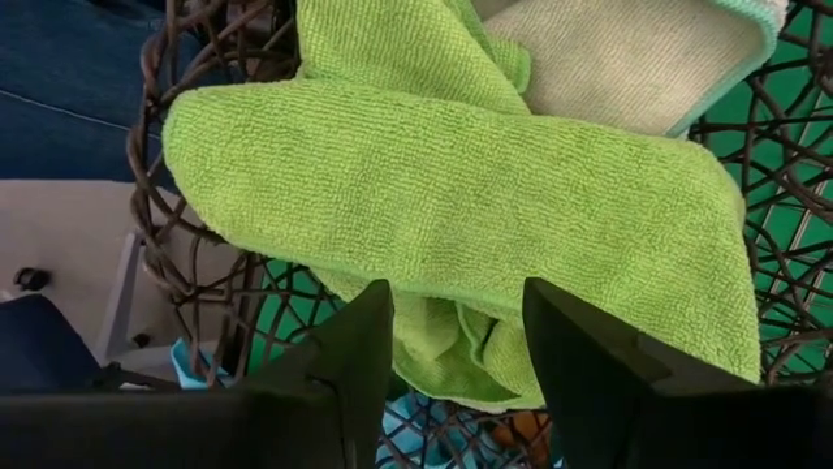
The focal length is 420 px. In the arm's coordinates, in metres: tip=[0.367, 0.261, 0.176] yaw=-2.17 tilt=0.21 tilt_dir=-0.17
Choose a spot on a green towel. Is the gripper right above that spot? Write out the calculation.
Green towel: pixel (380, 170)
Where the gripper would land: (454, 265)
Offset right in the picture ≈ -0.026 m
Offset up in the picture ≈ 0.033 m
Picture right, in the arm's axes = (cos(yaw), sin(yaw)) = (cos(-2.17), sin(-2.17)) = (-0.564, -0.826)
Picture up, in the arm's axes = (-sin(yaw), cos(yaw)) = (0.826, -0.564)
Move = offset right · picture right + offset up · picture up = -0.026 · (-0.564, -0.826) + 0.033 · (0.826, -0.564) = (0.042, 0.003) m
New position = tip + move = (0.367, 0.261) + (0.042, 0.003) = (0.409, 0.264) m
Distance to move = √(0.042² + 0.003²) = 0.042 m
Lined up (within 0.02 m)? 0.042 ≥ 0.02, so no
